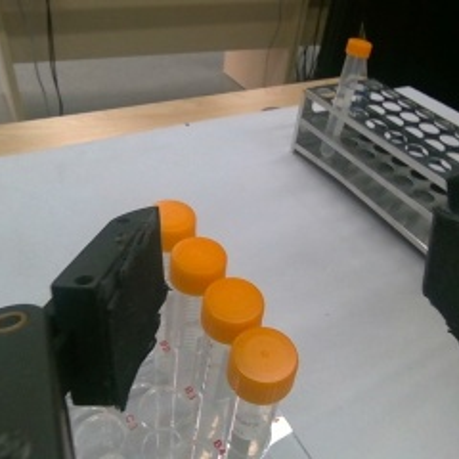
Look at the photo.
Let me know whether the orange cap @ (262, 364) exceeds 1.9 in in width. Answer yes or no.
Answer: no
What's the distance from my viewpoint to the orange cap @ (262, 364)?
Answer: Its depth is about 4.7 in.
